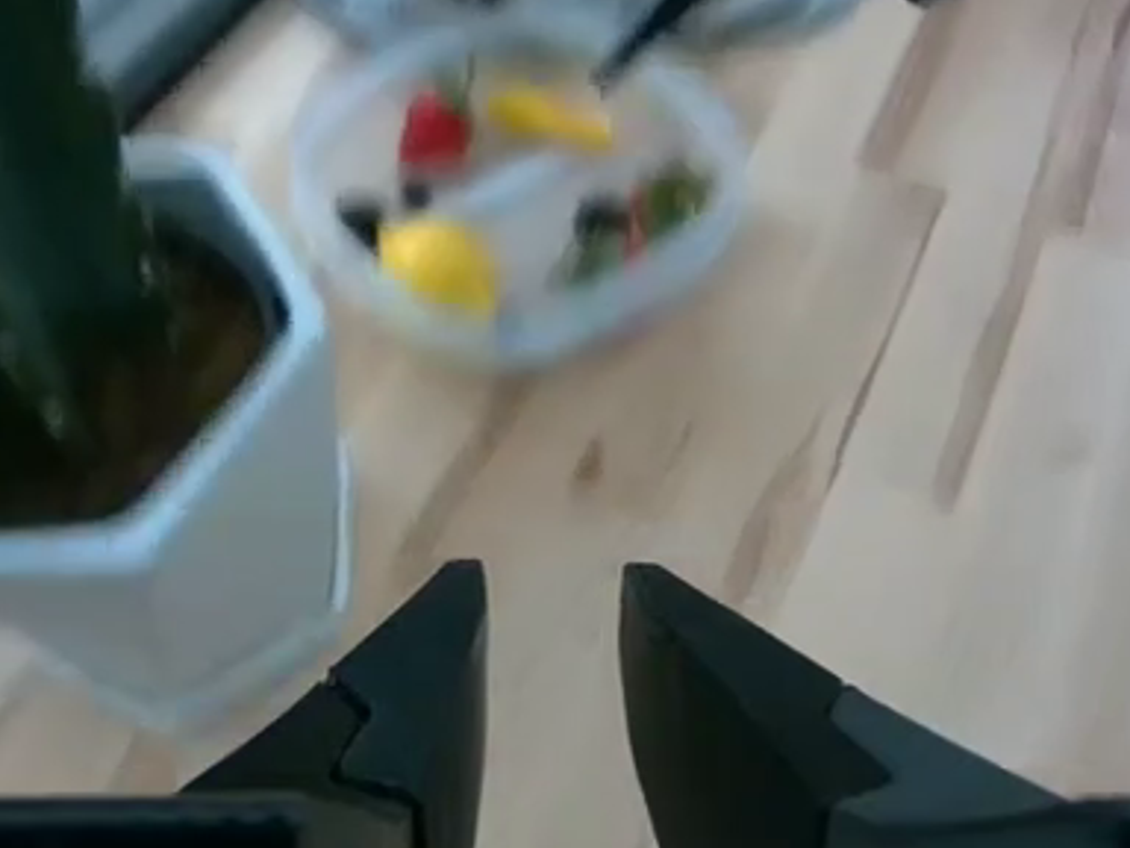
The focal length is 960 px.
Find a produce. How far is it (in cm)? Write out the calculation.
Location: (436, 263)
Edge pixels: (376, 248), (496, 278)
Size in the image = √((496 - 376)² + (278 - 248)²) = 124 px
Physical size ≈ 5.2 cm
Distance from the camera = focal length × physical size / size in the image = 960 × 5.2 / 124 = 40.3 cm
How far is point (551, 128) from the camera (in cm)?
47.3
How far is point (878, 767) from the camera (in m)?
0.061
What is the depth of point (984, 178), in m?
0.470
